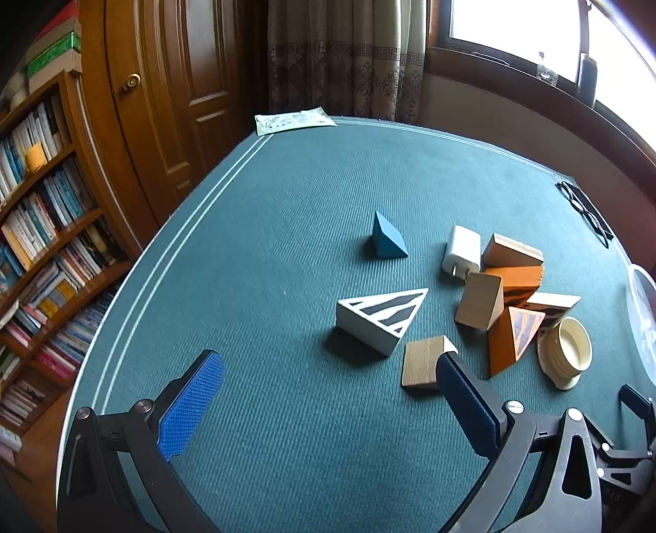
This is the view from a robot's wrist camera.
Please tell me the depth of the green table at pixel 287,205 as seen from the camera. Approximately 25.0 centimeters.
Depth of the spot at 326,76 from the viewer? Approximately 70.3 centimeters.
I'd like the distance from the camera to the spot at 193,206. Approximately 25.3 centimeters.
